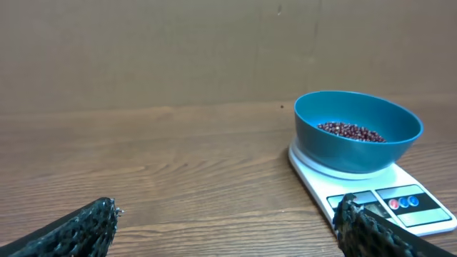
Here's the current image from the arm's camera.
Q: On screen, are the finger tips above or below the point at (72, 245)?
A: above
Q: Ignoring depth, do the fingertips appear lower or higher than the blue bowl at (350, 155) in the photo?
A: lower
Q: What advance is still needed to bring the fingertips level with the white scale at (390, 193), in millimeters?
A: 170 millimeters
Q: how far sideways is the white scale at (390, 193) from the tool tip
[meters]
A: 0.218 meters right
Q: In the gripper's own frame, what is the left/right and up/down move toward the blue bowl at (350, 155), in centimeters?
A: 15.2 centimeters right, 8.5 centimeters down
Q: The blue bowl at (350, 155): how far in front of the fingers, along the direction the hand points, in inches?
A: 6.9 inches
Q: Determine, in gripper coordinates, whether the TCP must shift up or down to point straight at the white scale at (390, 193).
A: down
